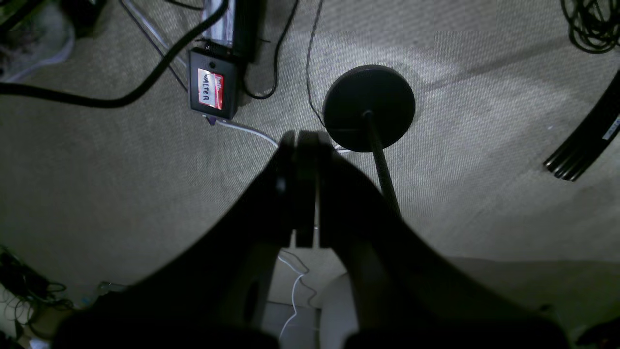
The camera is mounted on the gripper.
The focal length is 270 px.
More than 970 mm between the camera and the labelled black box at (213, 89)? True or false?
false
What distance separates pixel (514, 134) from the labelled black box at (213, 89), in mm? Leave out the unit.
702
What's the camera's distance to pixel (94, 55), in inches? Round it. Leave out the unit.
22
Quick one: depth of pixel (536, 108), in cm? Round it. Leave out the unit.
59
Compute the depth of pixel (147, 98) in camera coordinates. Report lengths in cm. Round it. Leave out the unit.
63
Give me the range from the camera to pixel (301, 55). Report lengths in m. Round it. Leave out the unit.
0.54
